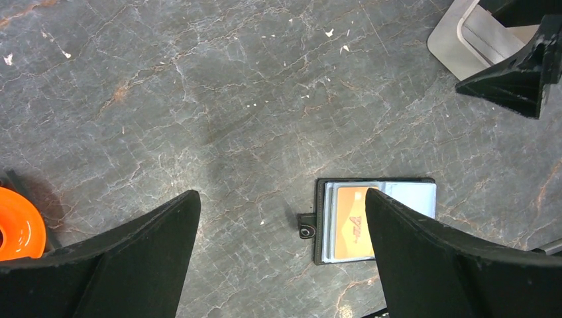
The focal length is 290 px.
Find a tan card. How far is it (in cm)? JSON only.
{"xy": [354, 246], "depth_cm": 34.0}
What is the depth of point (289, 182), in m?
0.329
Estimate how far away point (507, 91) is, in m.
0.262
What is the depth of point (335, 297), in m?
0.354
